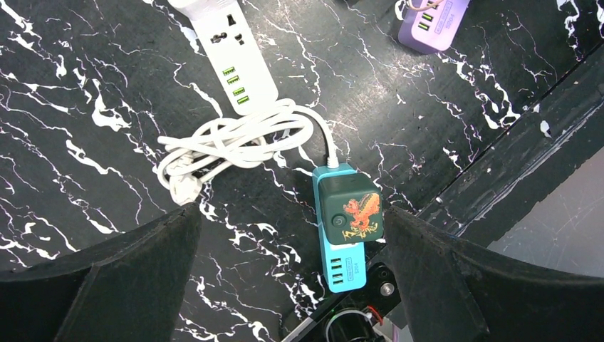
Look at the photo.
Sweeping your gaze up the frame from its lower edge, which would you notice first, the white adapter at pixel <216, 18> or the dark green adapter at pixel <349, 192>?
=> The dark green adapter
Which object has less sideways clearance from the picture's left border, the dark green adapter at pixel <349, 192> or the white adapter at pixel <216, 18>?
=> The white adapter
If a tag for the gripper must sit beside it facing the dark green adapter at pixel <349, 192>, should it go on the gripper's left or right side?
=> Right
Relative to the white adapter at pixel <216, 18>, does the gripper go away from or toward it when sliding slightly right in the camera's view?
=> Away from
